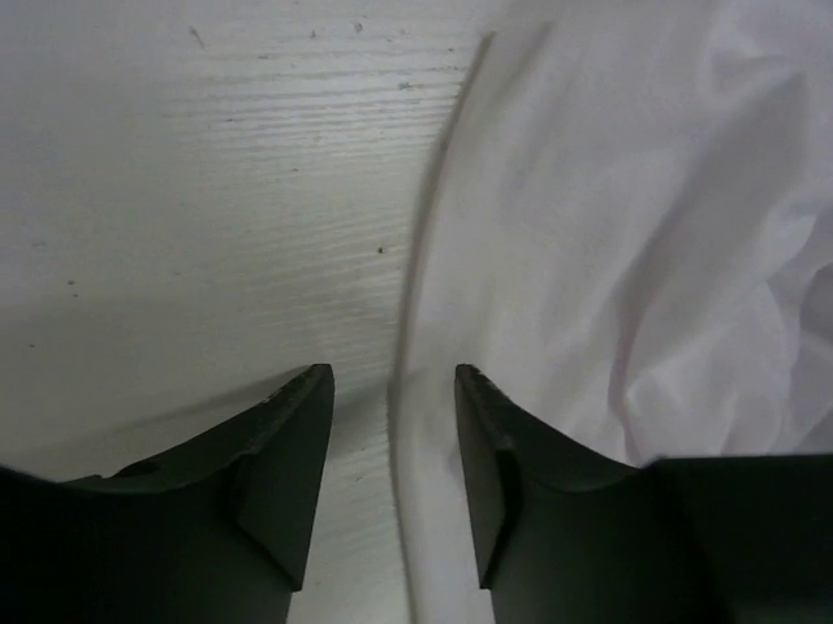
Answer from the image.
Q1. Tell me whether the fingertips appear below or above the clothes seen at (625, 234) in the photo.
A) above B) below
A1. B

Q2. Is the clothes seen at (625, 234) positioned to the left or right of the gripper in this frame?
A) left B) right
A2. B

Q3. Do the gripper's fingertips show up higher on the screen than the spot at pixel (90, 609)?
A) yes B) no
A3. A

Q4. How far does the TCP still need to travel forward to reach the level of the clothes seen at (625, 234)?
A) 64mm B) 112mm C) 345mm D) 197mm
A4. A

